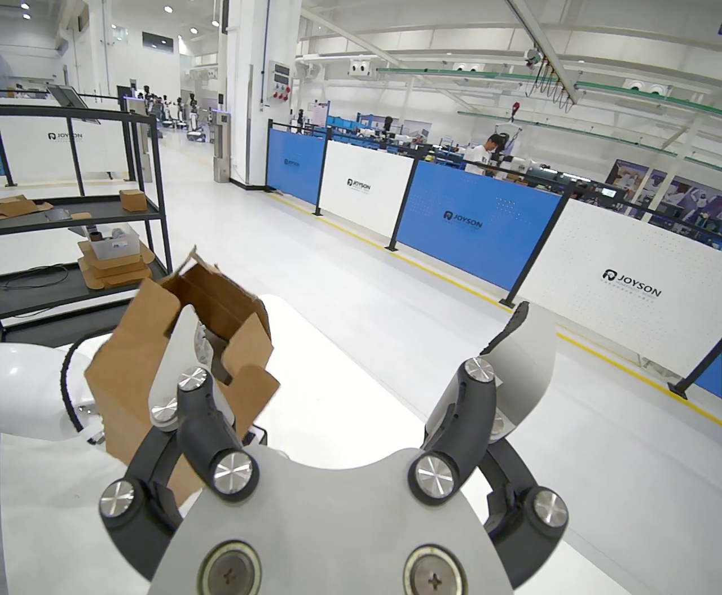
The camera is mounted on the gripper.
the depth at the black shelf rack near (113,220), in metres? It's 1.132 m away.
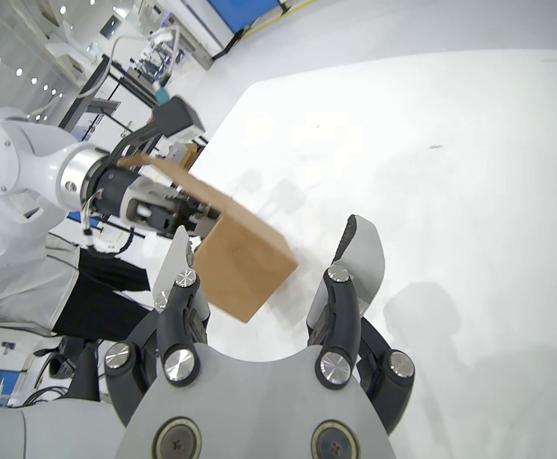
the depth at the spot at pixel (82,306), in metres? It's 0.716 m away.
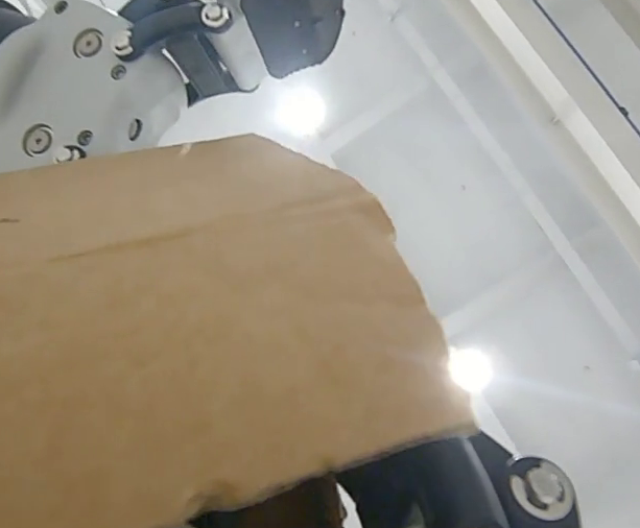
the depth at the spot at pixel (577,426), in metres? It's 4.473 m away.
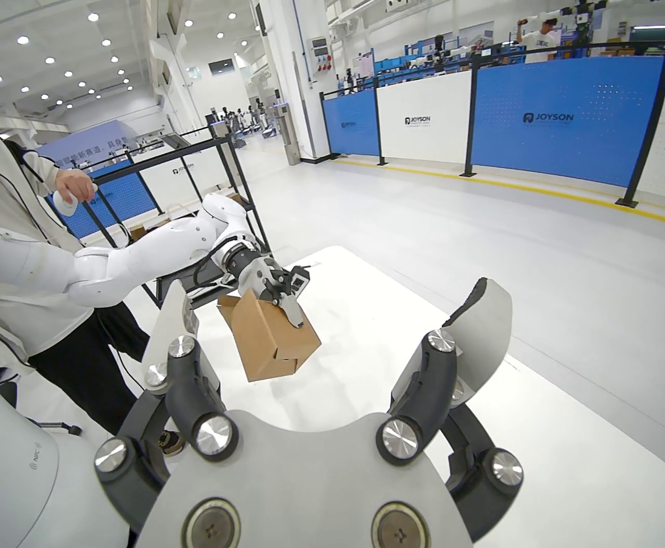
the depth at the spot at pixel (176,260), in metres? It's 0.441 m away.
